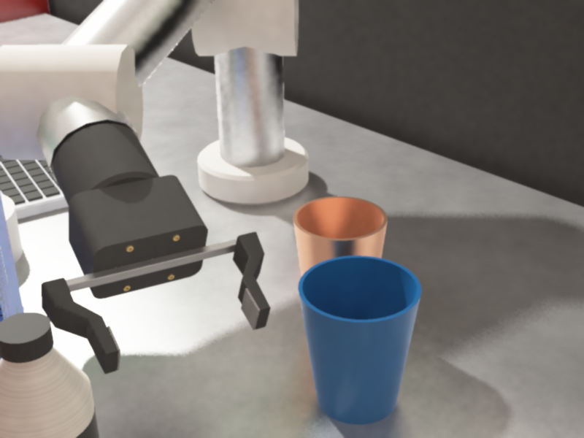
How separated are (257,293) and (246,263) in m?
0.035

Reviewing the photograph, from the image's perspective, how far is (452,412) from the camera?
641 mm

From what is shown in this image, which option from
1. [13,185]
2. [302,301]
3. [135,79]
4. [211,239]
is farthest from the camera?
[13,185]

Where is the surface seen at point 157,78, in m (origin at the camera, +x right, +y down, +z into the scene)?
(-0.206, -0.215, 1.322)

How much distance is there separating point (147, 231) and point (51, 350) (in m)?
0.134

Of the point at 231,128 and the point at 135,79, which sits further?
the point at 231,128

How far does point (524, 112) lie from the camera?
96.8 cm

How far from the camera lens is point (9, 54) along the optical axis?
2.265 feet

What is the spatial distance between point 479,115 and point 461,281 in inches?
11.30

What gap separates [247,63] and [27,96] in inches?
10.93

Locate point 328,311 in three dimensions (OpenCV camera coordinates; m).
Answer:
(0.027, 0.070, 0.654)

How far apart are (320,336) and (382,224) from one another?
125mm

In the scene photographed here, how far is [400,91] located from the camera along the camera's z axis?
1.094 metres

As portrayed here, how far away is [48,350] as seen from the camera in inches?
18.76

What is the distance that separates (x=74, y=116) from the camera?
0.659 m

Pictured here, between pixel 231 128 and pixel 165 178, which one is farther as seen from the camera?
pixel 231 128

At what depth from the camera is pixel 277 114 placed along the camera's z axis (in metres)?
0.932

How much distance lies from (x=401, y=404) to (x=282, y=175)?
0.353 metres

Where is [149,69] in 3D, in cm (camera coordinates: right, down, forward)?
(-12.5, -13.0, 75.5)

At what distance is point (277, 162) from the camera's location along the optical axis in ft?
3.138

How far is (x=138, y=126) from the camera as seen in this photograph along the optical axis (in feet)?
2.452

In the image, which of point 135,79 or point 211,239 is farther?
point 211,239

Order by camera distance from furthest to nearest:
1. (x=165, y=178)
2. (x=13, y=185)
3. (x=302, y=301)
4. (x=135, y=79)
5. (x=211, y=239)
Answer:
(x=13, y=185) → (x=211, y=239) → (x=135, y=79) → (x=165, y=178) → (x=302, y=301)
